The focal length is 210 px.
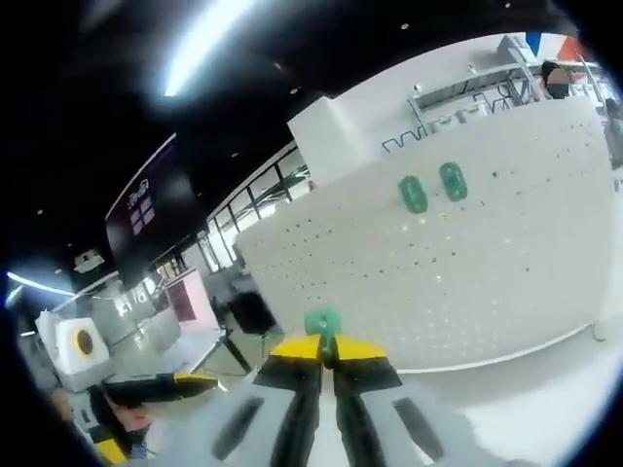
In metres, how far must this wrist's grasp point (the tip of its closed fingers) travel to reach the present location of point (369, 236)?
0.161

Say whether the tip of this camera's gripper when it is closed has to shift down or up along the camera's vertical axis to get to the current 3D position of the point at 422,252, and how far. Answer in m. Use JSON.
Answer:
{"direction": "up", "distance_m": 0.038}

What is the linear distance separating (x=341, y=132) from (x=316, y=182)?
0.788 m

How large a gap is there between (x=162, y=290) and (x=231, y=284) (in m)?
2.149

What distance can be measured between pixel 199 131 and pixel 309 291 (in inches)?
110.87

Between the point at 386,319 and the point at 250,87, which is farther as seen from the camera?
the point at 250,87

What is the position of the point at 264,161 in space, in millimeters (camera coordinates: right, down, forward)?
(-1237, -1595, 3899)

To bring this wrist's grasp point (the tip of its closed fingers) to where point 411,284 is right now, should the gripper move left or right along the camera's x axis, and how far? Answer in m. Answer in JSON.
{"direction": "right", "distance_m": 0.107}

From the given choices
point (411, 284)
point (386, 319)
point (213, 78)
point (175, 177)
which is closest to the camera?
point (411, 284)

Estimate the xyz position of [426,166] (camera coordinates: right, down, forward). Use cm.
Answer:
(11.5, -8.1, 20.2)

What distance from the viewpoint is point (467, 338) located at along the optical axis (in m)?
0.235

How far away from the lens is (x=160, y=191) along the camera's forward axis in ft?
1.577

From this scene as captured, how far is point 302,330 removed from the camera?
0.420m

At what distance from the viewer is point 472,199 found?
186mm

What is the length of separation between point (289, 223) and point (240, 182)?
478.0 cm

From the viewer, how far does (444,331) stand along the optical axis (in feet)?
0.831

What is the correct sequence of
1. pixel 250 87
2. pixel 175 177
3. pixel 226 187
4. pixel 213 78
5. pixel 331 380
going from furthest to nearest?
pixel 226 187
pixel 250 87
pixel 213 78
pixel 175 177
pixel 331 380

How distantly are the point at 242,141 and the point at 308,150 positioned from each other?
1.103 meters

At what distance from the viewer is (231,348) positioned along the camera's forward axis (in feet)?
2.360

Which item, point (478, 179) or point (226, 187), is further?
point (226, 187)

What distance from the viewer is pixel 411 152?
206mm

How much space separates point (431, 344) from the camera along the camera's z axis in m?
0.271

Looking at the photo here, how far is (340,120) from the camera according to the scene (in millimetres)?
2434

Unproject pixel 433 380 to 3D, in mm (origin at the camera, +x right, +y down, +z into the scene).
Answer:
(194, 253, 263)

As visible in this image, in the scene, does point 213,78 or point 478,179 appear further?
point 213,78

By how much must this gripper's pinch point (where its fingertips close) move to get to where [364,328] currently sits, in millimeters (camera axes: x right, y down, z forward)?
(58, 100, 201)

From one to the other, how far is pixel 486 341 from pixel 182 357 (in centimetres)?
82.8
